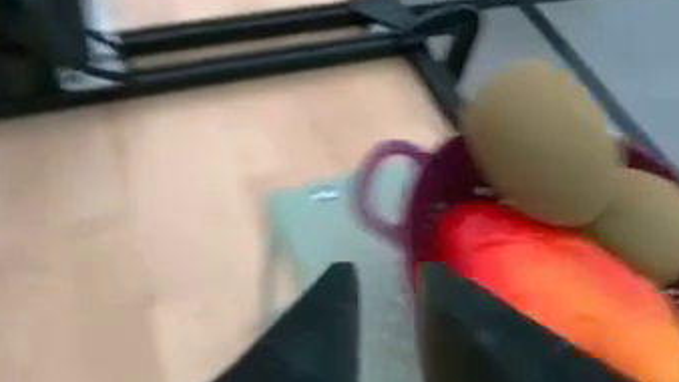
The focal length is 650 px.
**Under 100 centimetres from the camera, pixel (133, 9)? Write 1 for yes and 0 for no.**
1

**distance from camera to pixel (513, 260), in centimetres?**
Roughly 26.8 centimetres.

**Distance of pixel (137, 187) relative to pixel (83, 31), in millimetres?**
236 millimetres or so.

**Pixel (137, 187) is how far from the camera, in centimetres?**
It's roughly 53.2 centimetres from the lens.

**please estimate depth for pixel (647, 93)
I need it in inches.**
It's roughly 80.9 inches from the lens.

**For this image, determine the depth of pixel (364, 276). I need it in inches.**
Roughly 13.4 inches from the viewpoint.

